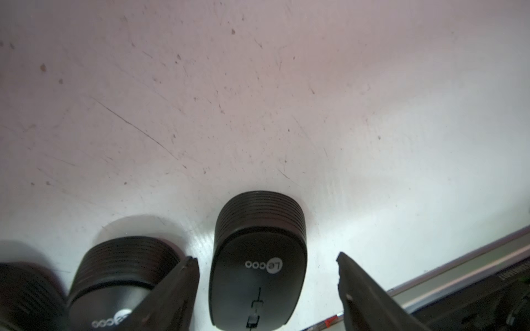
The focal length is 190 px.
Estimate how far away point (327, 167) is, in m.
0.129
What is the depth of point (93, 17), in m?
0.099
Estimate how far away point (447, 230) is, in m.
0.150
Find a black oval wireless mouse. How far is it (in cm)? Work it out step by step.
Position in the image: (260, 248)
Edges: (213, 257), (306, 267)
Apparent span = √((306 - 213)² + (267 - 257)²) = 94 px
Actual span ≈ 5.5 cm
Depth = focal length · actual span / apparent span = 190 · 5.5 / 94 = 11.1 cm
